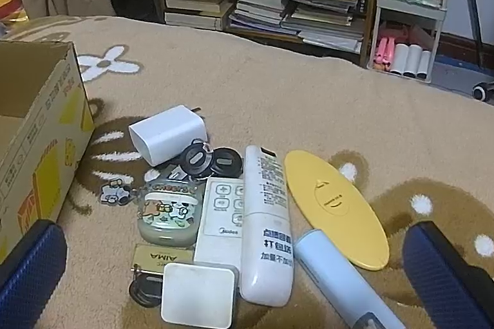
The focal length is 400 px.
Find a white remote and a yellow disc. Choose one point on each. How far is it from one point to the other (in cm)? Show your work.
White remote: pixel (266, 272), depth: about 26.5 cm
Yellow disc: pixel (330, 203), depth: about 32.8 cm
Gap across the image: about 7.0 cm
Depth gap = 32.8 - 26.5 = 6.3 cm
Distance = sqrt(gap across the image^2 + depth gap^2) = sqrt(7.0^2 + 6.3^2) = 9.4 cm
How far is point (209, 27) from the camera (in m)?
1.264
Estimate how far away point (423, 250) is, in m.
0.090
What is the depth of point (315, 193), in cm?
33.9
